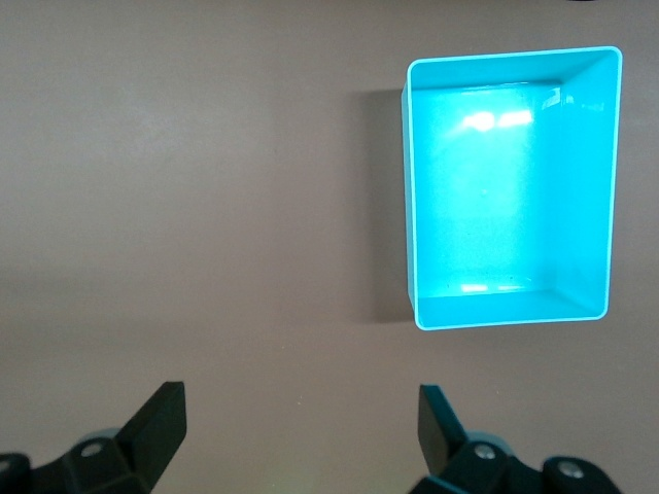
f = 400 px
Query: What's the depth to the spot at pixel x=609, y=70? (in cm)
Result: 46.5
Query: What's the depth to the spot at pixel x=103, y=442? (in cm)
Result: 10.8
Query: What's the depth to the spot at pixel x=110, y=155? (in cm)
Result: 56.4
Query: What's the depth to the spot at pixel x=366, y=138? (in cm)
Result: 55.9
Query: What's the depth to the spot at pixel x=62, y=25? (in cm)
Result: 53.4
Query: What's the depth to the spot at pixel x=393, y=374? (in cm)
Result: 62.2
